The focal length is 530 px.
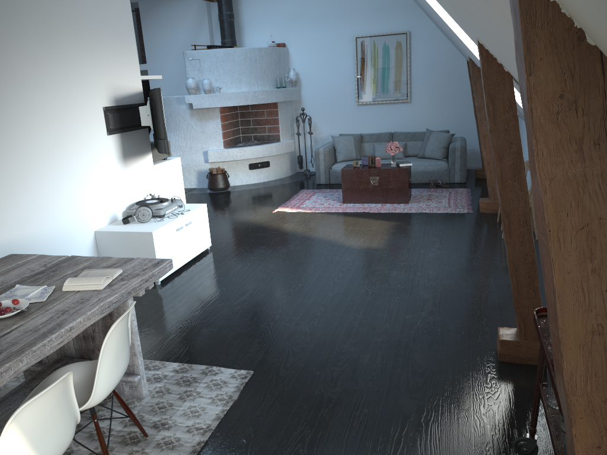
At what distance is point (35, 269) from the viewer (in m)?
2.95

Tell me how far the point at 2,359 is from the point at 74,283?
69 cm

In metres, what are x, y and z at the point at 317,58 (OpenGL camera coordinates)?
(0.25, 3.08, -9.57)

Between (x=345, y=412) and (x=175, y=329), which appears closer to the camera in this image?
(x=345, y=412)

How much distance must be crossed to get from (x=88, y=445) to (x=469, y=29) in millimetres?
2927

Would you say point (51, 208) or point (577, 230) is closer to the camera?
point (577, 230)

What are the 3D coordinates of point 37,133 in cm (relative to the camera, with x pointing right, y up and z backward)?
(-210, 74, -414)

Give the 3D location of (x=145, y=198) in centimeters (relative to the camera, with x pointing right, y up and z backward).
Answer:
(-168, 31, -558)

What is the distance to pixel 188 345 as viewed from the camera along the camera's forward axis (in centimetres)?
363

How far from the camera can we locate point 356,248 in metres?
5.43

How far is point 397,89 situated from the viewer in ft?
30.5

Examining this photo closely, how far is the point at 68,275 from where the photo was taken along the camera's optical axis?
111 inches

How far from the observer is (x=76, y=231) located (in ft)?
15.0

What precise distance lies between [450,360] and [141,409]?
183cm

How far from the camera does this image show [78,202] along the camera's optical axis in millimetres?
4600

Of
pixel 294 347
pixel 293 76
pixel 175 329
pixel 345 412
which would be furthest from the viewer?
pixel 293 76

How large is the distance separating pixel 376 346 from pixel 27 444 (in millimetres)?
2208

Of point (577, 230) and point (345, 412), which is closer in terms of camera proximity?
point (577, 230)

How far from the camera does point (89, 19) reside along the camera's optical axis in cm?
470

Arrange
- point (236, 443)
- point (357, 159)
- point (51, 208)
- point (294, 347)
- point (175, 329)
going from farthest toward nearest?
point (357, 159) > point (51, 208) > point (175, 329) > point (294, 347) > point (236, 443)

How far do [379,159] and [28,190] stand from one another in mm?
4512

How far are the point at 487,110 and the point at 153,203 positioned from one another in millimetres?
3459

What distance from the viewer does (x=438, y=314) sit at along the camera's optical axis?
3828 millimetres
